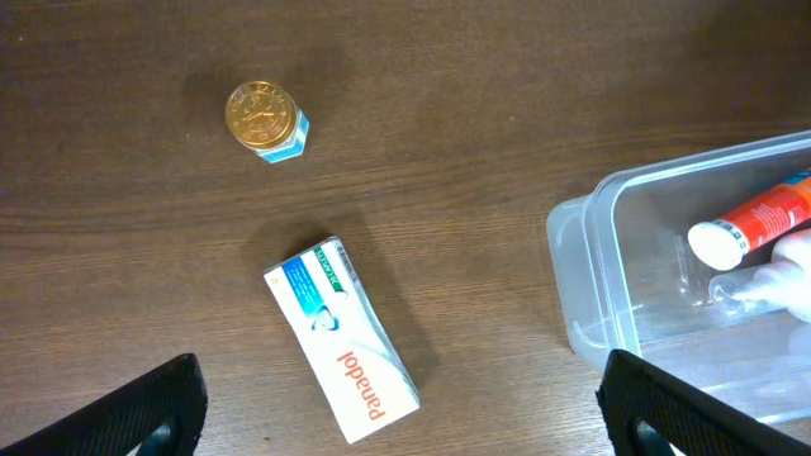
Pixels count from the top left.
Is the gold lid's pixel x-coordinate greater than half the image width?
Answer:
no
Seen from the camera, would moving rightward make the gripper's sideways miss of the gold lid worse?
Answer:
yes
